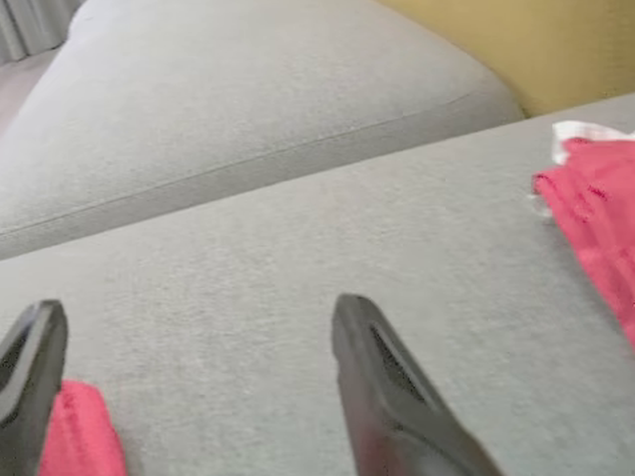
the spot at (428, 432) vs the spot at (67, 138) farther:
spot at (67, 138)
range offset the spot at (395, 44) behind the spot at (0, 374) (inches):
23.5
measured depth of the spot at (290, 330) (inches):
10.2
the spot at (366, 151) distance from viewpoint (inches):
22.7
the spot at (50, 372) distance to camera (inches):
3.5
